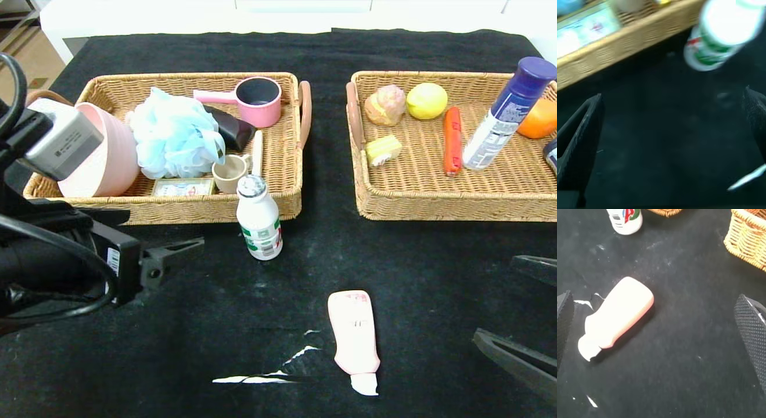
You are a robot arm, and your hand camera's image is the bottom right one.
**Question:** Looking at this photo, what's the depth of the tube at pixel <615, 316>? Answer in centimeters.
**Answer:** around 27.7 centimeters

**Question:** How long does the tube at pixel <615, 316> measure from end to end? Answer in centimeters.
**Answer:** around 11.6 centimeters

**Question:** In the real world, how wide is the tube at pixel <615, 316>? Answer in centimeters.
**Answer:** around 4.6 centimeters

